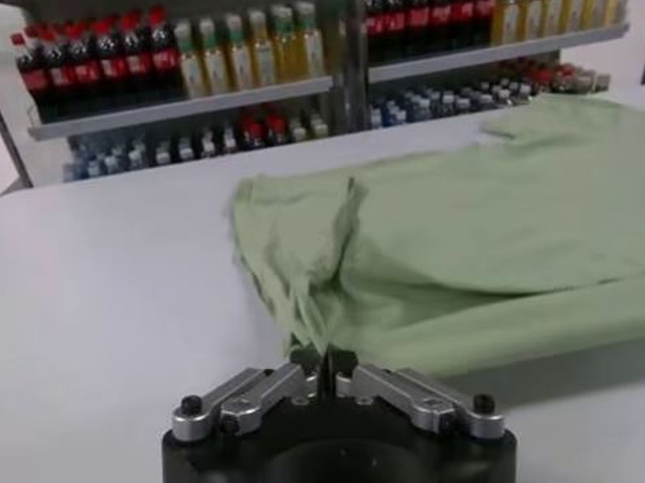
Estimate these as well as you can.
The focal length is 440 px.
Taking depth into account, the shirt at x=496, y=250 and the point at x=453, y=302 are 0.07m apart.
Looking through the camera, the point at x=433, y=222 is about 0.38m away.
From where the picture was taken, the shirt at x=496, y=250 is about 0.33m away.
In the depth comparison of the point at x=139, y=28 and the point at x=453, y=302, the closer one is the point at x=453, y=302.
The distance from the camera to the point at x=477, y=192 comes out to 0.42m.
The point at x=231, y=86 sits 1.30m from the camera.
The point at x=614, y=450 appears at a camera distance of 0.20m.
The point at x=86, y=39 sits 1.17m from the camera.
